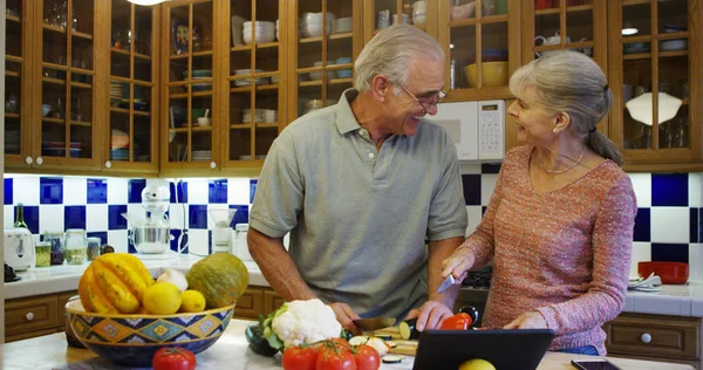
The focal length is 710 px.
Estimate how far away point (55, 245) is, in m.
3.605
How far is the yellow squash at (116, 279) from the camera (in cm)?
134.1
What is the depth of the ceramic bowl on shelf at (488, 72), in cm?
322.7
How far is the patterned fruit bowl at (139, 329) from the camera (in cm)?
134.2
